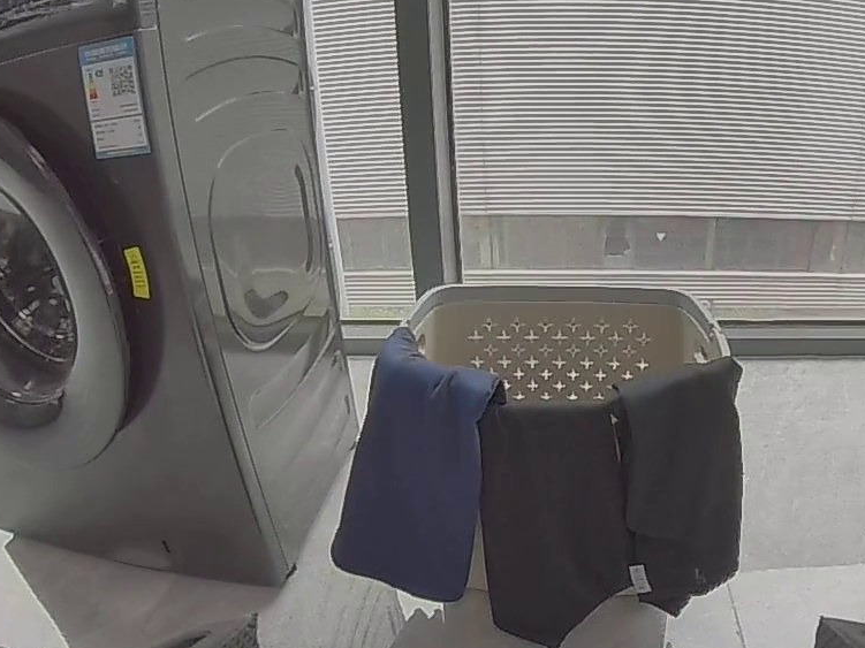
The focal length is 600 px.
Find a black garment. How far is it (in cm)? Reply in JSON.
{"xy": [613, 487], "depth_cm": 62.1}
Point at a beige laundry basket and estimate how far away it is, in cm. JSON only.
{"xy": [563, 342], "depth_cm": 85.8}
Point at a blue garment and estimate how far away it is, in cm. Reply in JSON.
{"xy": [419, 466], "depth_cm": 62.0}
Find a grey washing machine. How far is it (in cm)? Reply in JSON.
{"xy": [80, 245], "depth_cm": 49.5}
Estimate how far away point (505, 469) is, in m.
0.615
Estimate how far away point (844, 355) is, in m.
1.343
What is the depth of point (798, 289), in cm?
137.6
